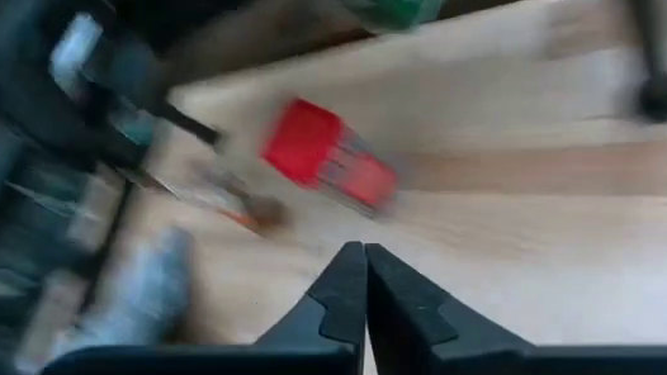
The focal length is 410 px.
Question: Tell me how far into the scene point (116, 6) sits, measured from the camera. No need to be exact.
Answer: 18 cm

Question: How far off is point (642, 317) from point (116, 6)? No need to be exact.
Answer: 27 cm

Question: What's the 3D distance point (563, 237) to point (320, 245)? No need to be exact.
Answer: 17 cm

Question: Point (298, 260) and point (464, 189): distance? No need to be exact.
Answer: 14 cm

